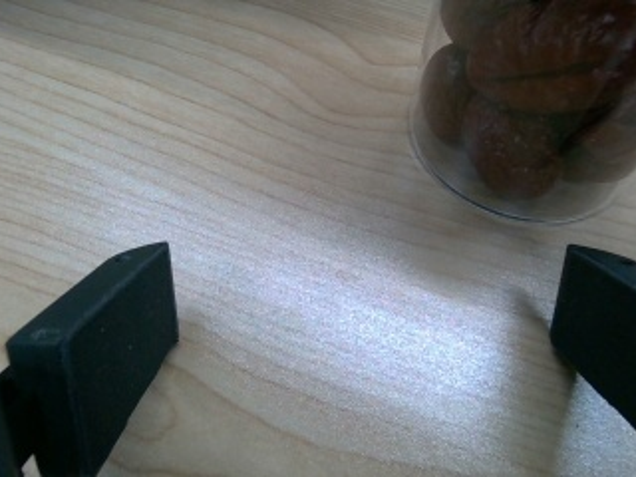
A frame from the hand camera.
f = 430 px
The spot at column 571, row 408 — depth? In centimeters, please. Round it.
The distance from the camera to the spot at column 571, row 408 is 12 cm.
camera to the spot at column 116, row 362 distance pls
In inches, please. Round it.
The range from the camera to the spot at column 116, row 362 is 3 in.
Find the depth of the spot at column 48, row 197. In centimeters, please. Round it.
From the lens, the spot at column 48, row 197 is about 14 cm away.
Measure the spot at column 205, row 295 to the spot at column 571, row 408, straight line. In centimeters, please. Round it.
Taking depth into account, the spot at column 205, row 295 and the spot at column 571, row 408 are 11 cm apart.
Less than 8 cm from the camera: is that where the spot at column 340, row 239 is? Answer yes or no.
no
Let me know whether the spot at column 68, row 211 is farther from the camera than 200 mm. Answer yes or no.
no
